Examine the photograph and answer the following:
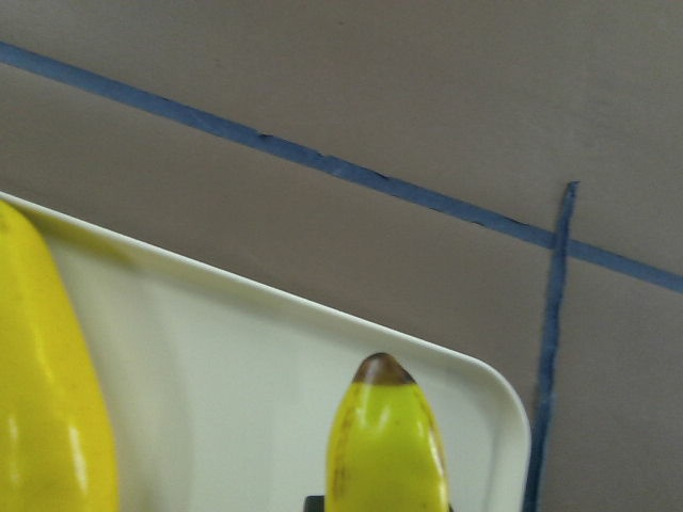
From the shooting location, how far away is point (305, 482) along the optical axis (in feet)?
0.671

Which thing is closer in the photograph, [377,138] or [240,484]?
[240,484]

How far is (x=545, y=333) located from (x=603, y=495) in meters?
0.076

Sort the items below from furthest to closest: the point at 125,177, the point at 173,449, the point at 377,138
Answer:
the point at 377,138 > the point at 125,177 > the point at 173,449

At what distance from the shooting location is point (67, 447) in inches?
6.36

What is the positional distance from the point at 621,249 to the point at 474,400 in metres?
0.116

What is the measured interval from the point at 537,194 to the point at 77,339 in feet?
0.728

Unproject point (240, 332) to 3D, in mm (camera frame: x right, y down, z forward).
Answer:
(-44, 32, 215)

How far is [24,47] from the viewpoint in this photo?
233 millimetres

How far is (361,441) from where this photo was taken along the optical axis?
0.139m

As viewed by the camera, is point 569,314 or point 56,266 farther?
point 569,314

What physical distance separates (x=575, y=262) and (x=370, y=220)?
0.108 metres

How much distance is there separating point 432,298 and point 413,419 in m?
0.099

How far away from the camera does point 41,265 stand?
183mm

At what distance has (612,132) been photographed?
0.275m

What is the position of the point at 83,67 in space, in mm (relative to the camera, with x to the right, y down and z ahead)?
(-123, -91, 235)

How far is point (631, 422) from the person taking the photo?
0.778ft

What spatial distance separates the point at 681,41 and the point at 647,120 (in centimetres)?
6.6

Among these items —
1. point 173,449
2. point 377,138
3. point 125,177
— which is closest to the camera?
point 173,449

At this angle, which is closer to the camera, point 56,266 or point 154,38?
point 56,266

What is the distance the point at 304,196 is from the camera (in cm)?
23.8

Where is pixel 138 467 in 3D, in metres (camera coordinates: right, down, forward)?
(-0.080, 0.082, 0.195)

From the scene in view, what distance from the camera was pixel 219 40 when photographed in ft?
0.821
